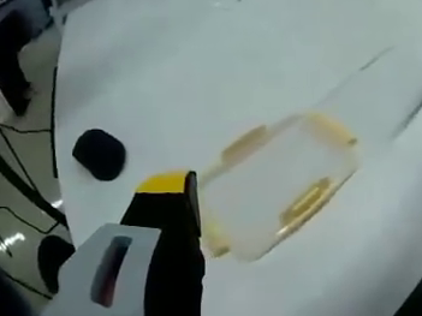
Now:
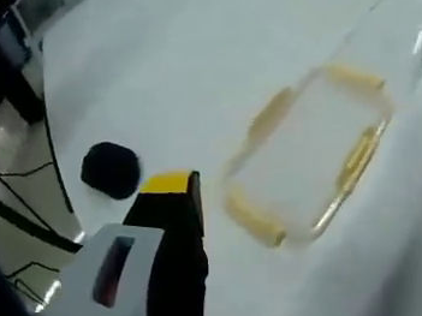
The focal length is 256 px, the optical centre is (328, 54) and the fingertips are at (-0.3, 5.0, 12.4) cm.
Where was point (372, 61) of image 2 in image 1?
[352, 117]
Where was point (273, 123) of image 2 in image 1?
[244, 153]
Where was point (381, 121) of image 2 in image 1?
[341, 175]
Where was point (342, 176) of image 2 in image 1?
[286, 214]
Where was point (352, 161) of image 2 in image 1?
[299, 204]
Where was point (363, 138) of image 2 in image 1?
[314, 188]
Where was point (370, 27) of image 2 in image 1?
[362, 82]
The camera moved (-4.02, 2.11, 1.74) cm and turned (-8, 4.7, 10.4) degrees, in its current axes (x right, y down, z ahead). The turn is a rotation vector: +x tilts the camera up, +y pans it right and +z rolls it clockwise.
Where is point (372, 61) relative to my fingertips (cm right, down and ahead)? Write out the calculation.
Match in image 1: (352, 117)
Lens distortion: small
With the camera's turn undone = (352, 117) rotated by (8, -4.7, -10.4) degrees = (338, 77)
Parallax in x = 338 - 372 = -34 px
Pixels from centre = 338 - 328 = 10 px
Depth = (focal length * move right - pixels from centre * move ahead) / parallax = (256 * (-4.02) - 10 * 1.74) / (-34) = (-1029.12 - 17.4) / (-34) = -1046.52 / (-34) = 30.8 cm
Right of the camera = (x - centre x) * depth / focal length = (372 - 328) * 30.8 / 256 = 5.3 cm
Down from the camera = (y - centre y) * depth / focal length = (61 - 54) * 30.8 / 256 = 0.8 cm
Offset = (right, down, depth) - fingertips = (5.3, 0.8, 30.8) - (-0.3, 5.0, 12.4) = (5.6, -4.2, 18.4) cm
Between the fingers? no
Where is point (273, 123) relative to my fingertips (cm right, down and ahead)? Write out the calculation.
Match in image 1: (244, 153)
Lens distortion: too large to triangulate
Depth by eye: about 25.5 cm
Right of the camera: about -5.8 cm
Down from the camera: about 7.1 cm
Offset = (right, down, depth) - fingertips = (-5.8, 7.1, 25.5) - (-0.3, 5.0, 12.4) = (-5.5, 2.1, 13.1) cm
Between the fingers? no
